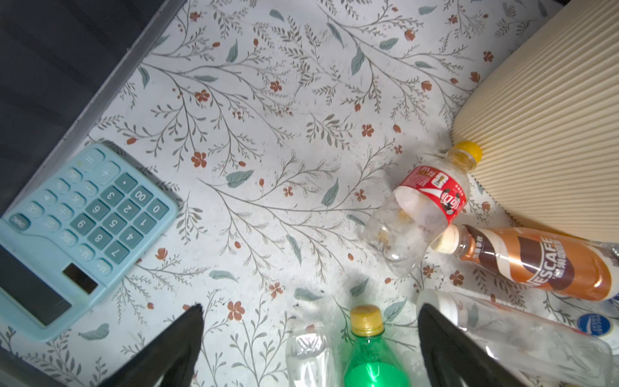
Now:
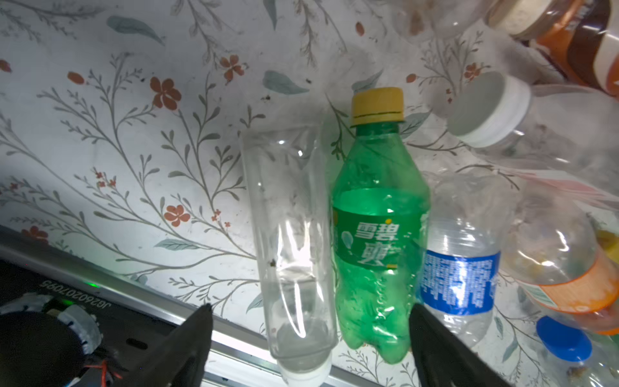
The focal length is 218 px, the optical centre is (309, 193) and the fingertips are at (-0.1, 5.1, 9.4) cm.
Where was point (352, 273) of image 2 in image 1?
out of view
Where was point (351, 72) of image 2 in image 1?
[348, 282]
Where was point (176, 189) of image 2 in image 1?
[236, 376]
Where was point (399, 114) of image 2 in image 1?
[379, 328]
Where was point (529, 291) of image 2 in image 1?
out of view
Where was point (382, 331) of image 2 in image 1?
out of view
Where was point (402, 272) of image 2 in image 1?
out of view
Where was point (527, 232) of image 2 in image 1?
out of view
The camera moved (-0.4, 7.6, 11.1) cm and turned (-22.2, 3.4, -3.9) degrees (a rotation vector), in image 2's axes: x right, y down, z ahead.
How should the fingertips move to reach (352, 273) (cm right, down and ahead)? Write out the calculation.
Match in image 1: out of view, so can't triangulate
Estimated depth ≈ 13.0 cm
Right of the camera ≈ 2.6 cm
Down from the camera ≈ 4.5 cm
From the fingertips = (right, down, depth) - fingertips = (2.6, 4.5, 13.0) - (-0.1, 5.1, 9.4) = (2.7, -0.6, 3.6) cm
Is that point where the fingertips would close? no
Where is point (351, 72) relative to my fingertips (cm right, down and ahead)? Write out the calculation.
Match in image 1: (348, 282)
Lens distortion: small, but non-square pixels can throw off triangulation
Estimated depth ≈ 15.5 cm
Right of the camera ≈ 3.0 cm
Down from the camera ≈ -8.1 cm
From the fingertips = (right, down, depth) - fingertips = (3.0, -8.1, 15.5) - (-0.1, 5.1, 9.4) = (3.1, -13.2, 6.1) cm
Is that point where the fingertips would close? no
